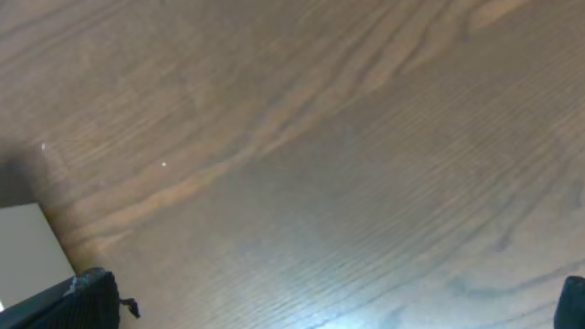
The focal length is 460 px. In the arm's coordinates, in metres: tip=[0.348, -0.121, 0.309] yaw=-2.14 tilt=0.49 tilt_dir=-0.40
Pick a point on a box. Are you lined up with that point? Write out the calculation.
Box: pixel (7, 237)
Where the gripper would land: (365, 201)
Offset right in the picture ≈ -0.302 m
Offset up in the picture ≈ -0.031 m
Picture right, in the arm's axes = (cos(yaw), sin(yaw)) = (cos(-2.14), sin(-2.14)) = (-0.539, -0.842)
Picture up, in the arm's axes = (-sin(yaw), cos(yaw)) = (0.842, -0.539)
Move = offset right * picture right + offset up * picture up = -0.302 * (-0.539, -0.842) + (-0.031) * (0.842, -0.539) = (0.137, 0.271) m
New position = tip + move = (0.348, -0.121) + (0.137, 0.271) = (0.485, 0.150) m
Length of the move = sqrt(0.137^2 + 0.271^2) = 0.304 m
Lined up (within 0.02 m)? 0.304 >= 0.02, so no
